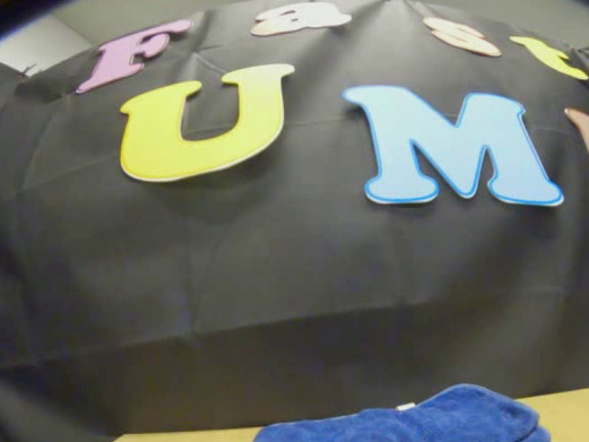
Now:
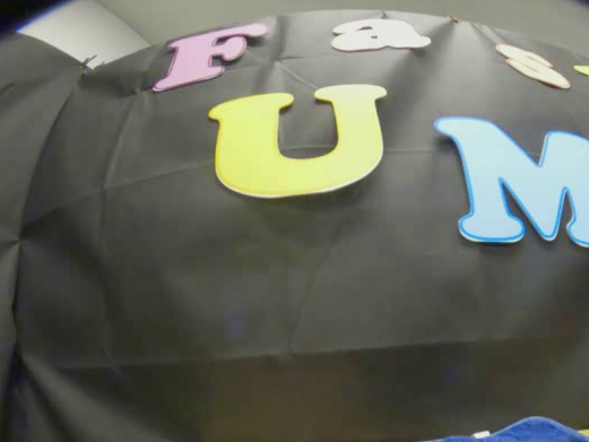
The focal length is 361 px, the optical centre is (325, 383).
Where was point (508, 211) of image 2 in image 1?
[419, 171]
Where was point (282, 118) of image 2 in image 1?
[188, 104]
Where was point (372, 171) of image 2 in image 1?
[272, 144]
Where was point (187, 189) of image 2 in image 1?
[95, 182]
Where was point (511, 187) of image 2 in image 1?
[423, 147]
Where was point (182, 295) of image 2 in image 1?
[91, 285]
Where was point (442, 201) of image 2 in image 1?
[350, 168]
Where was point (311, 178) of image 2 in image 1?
[210, 157]
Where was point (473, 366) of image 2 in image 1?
[389, 335]
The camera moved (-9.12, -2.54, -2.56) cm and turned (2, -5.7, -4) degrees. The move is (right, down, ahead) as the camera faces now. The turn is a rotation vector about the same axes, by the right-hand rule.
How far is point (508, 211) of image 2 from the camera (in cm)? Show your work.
Match in image 1: (419, 171)
Lens distortion: too large to triangulate
Estimated depth ≈ 53.2 cm
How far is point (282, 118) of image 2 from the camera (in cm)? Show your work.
Match in image 1: (188, 104)
Lens distortion: too large to triangulate
Estimated depth ≈ 52.9 cm
